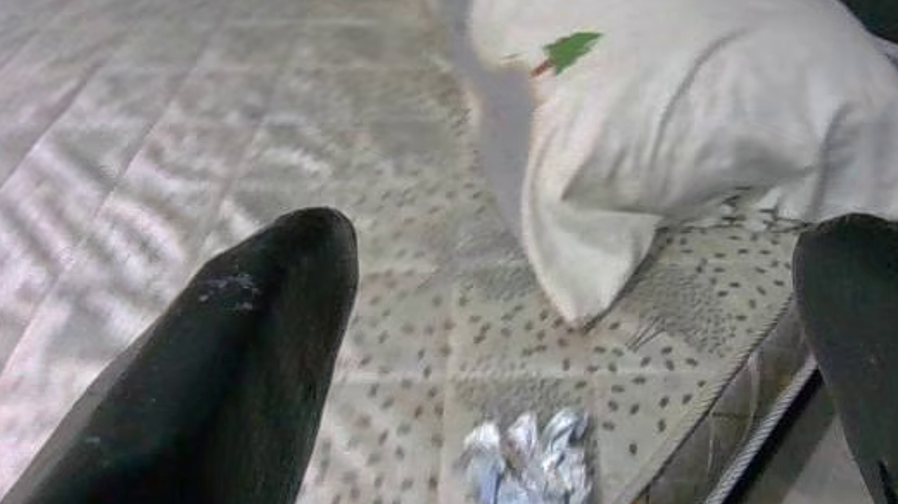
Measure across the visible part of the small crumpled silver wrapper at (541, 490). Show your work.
True size: about 6.7 cm
Edge pixels: (474, 496), (593, 486)
Apparent size = sqrt((593 - 474)^2 + (496 - 486)^2) = 119 px
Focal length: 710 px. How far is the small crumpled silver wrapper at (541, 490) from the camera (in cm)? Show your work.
Distance from the camera = focal length * true size / apparent size = 710 * 6.7 / 119 = 40.0 cm
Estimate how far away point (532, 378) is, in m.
0.465
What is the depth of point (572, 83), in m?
0.513
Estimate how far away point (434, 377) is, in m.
0.461
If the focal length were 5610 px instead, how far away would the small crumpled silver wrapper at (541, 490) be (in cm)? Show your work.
Distance from the camera = focal length * true size / apparent size = 5610 * 6.7 / 119 = 315.9 cm
